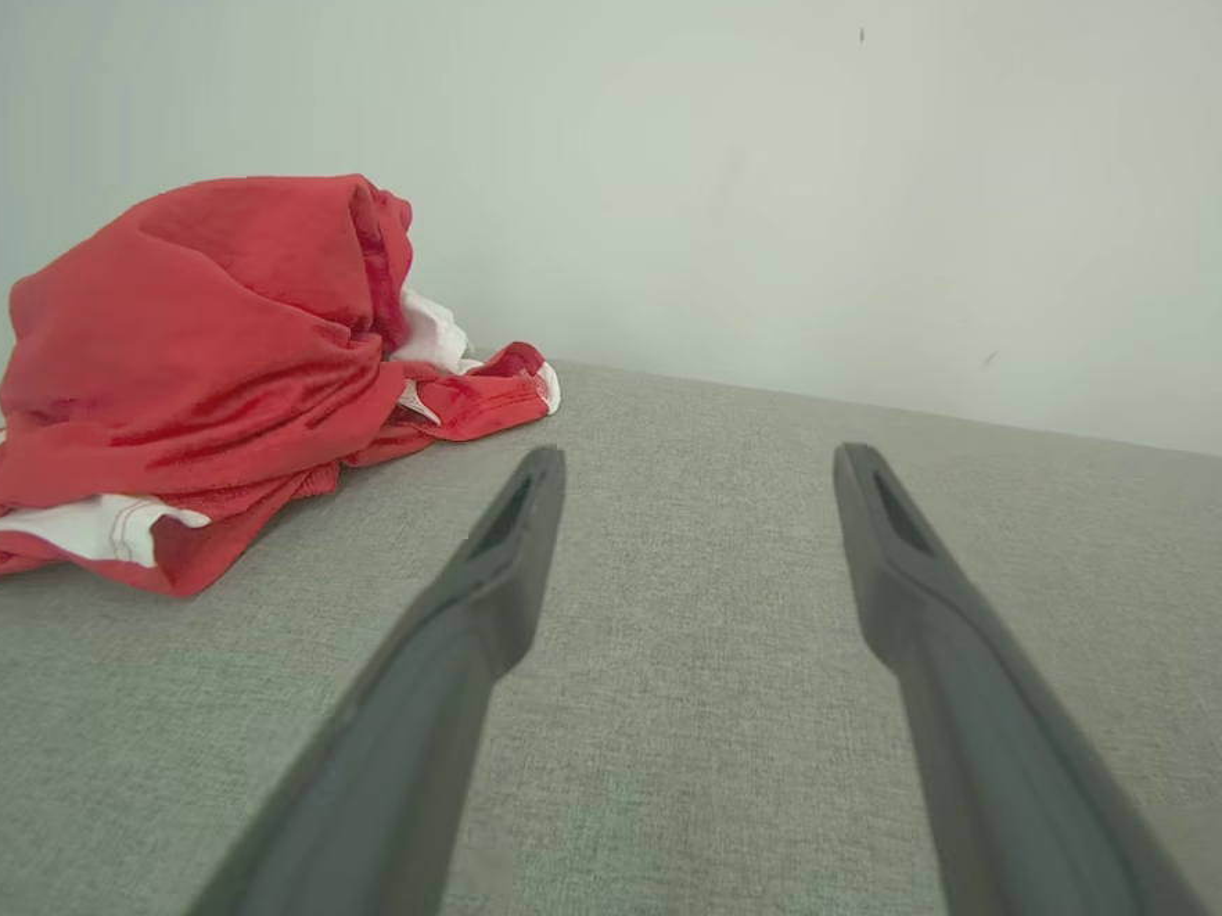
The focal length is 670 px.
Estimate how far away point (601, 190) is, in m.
0.585
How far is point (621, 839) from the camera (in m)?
0.194
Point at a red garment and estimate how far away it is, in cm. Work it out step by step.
Pixel: (200, 384)
Edges: (115, 221), (266, 518)
Span in pixels = sqrt((266 - 115)^2 + (518 - 221)^2) = 333 px
Real span: about 13.0 cm
Depth = focal length * real span / span in pixels = 670 * 13.0 / 333 = 26.2 cm
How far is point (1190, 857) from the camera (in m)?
0.206
